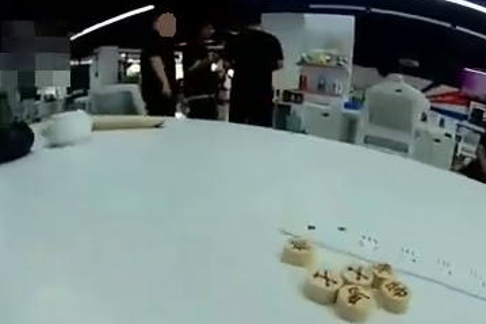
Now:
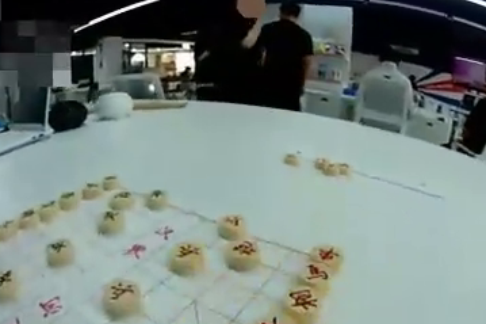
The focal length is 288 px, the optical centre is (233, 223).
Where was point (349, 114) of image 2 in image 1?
[351, 131]
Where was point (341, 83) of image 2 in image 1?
[342, 97]
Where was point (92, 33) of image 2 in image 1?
[88, 41]
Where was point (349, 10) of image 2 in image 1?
[352, 19]
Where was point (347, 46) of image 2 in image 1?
[348, 58]
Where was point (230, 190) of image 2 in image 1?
out of view
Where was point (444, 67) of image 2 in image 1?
[445, 79]
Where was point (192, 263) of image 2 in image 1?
out of view
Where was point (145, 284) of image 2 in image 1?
out of view
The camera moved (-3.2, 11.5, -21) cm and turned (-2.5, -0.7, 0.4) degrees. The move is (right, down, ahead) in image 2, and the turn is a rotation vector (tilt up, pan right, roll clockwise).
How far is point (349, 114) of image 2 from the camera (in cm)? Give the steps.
Same point in image 1: (351, 131)
Lens distortion: too large to triangulate
Depth by eye ≈ 275.8 cm
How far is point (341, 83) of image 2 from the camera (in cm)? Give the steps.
Same point in image 1: (342, 97)
Lens distortion: too large to triangulate
Depth by eye ≈ 334.6 cm
